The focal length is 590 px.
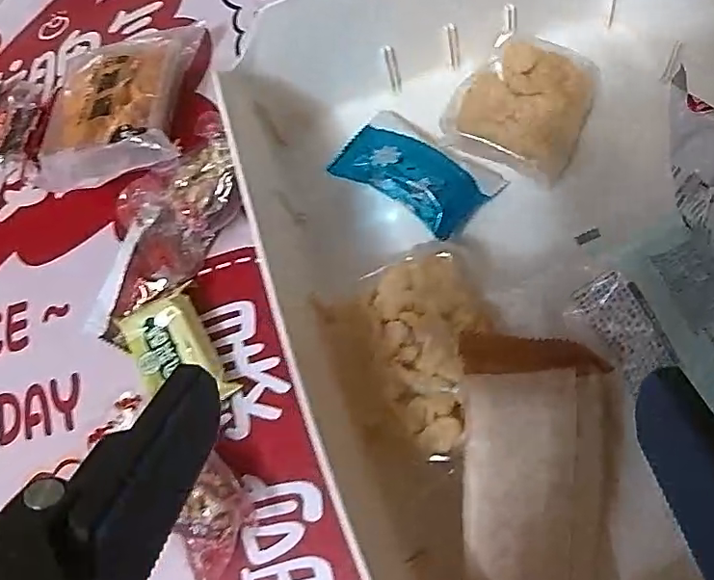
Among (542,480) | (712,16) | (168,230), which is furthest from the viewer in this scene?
(168,230)

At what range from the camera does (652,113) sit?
0.293 meters

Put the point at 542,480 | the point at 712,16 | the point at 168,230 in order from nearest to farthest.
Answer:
the point at 542,480 < the point at 712,16 < the point at 168,230

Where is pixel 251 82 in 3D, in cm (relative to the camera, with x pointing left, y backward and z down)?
(5.6, -28.7, -10.5)

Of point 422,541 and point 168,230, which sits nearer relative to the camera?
point 422,541

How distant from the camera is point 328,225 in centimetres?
30.4

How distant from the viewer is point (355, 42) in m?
0.292

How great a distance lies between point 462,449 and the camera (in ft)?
0.765

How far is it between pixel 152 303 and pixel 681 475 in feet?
0.851

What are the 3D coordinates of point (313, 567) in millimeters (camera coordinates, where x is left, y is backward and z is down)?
(22, -250, 128)

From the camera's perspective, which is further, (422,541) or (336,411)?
(422,541)

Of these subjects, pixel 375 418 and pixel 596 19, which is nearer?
pixel 375 418

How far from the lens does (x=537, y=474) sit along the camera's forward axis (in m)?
0.208

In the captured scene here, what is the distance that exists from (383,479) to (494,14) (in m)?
0.248

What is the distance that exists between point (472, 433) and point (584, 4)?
0.256 m

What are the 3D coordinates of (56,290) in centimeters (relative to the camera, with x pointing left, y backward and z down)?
(18.5, -33.2, 0.5)

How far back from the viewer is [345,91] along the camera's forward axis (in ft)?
1.046

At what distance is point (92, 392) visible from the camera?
30.3cm

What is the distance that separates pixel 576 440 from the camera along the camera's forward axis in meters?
0.210

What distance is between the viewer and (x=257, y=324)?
29.9cm

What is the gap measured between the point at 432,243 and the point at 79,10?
389 millimetres

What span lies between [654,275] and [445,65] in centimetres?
17.3

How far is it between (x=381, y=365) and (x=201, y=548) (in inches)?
5.03
